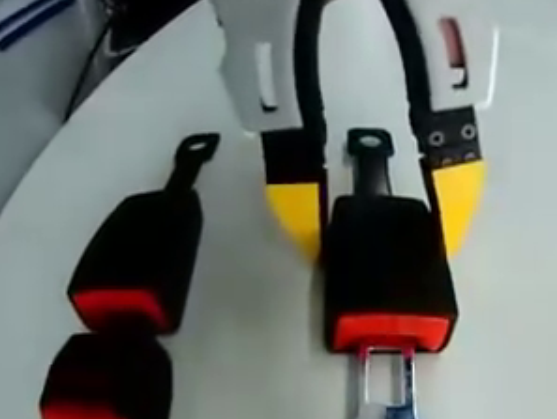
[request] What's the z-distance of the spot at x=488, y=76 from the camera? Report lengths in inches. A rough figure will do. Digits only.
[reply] 5
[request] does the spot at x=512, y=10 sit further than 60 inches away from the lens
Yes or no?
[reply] no
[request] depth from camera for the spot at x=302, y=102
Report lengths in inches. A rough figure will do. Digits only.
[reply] 6
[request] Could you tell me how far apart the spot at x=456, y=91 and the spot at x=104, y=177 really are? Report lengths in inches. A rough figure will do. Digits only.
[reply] 9
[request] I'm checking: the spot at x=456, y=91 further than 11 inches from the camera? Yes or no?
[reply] no
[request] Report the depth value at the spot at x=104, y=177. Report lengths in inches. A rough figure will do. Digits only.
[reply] 11
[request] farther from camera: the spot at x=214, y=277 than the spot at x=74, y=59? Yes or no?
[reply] no
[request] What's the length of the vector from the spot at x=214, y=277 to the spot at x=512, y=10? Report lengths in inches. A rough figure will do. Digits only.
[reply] 31
